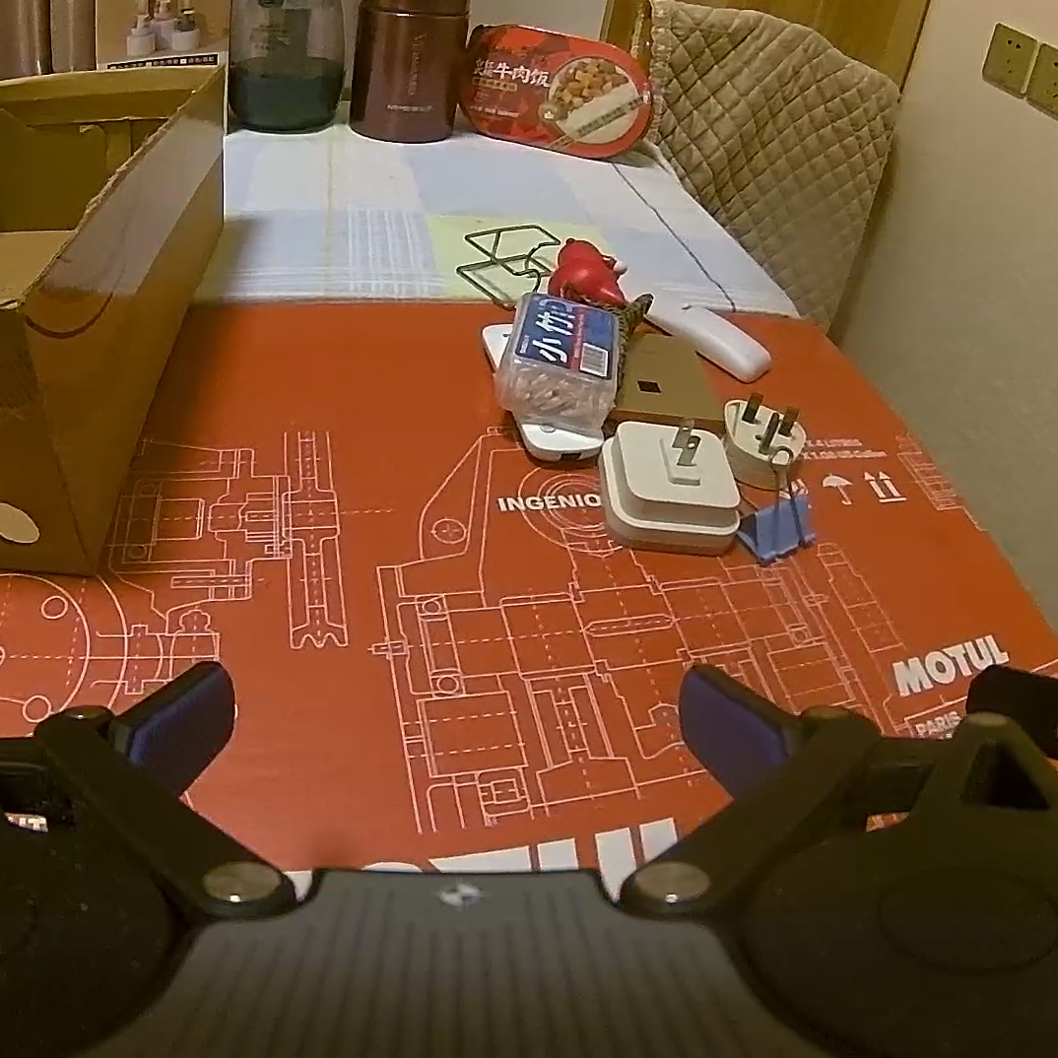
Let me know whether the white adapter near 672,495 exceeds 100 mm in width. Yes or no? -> no
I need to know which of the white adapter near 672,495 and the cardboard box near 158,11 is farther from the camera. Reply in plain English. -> When the white adapter near 672,495 and the cardboard box near 158,11 are compared by camera distance, the farther is the cardboard box.
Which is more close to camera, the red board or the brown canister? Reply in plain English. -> Checking the red board against the brown canister, the one with less depth is the red board.
